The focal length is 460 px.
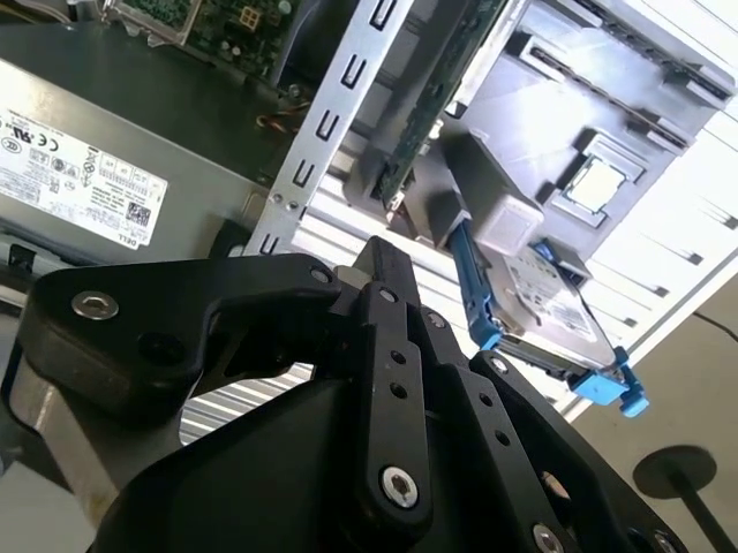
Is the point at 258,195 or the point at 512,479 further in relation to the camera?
the point at 258,195

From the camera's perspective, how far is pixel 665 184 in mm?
365

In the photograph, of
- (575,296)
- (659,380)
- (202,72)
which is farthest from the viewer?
(659,380)

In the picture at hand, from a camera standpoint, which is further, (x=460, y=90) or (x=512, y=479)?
(x=460, y=90)

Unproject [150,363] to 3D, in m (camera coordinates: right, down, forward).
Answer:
(-0.032, 0.013, 0.067)

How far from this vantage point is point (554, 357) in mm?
259

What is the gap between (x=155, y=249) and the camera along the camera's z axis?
0.223 metres

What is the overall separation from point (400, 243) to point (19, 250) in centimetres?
26.4

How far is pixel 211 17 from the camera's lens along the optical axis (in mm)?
292

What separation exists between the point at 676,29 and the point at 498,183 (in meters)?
0.195

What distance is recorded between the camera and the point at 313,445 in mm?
71

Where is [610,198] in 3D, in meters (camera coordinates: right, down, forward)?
(0.188, -0.060, 0.352)

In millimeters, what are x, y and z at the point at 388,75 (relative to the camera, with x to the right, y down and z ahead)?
(14, -143, 324)

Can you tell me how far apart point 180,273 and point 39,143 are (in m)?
0.163

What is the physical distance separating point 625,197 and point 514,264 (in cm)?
11.7

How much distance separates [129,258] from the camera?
0.227 metres

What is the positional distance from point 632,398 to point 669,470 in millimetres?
2020

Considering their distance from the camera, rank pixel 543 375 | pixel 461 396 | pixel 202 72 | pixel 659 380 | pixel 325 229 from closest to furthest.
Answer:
pixel 461 396
pixel 202 72
pixel 325 229
pixel 543 375
pixel 659 380

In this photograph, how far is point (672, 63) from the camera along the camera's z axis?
0.307 m

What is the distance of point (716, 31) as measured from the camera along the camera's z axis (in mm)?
308

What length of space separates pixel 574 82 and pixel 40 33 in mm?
319

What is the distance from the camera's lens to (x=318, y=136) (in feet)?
0.586

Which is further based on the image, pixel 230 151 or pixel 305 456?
pixel 230 151
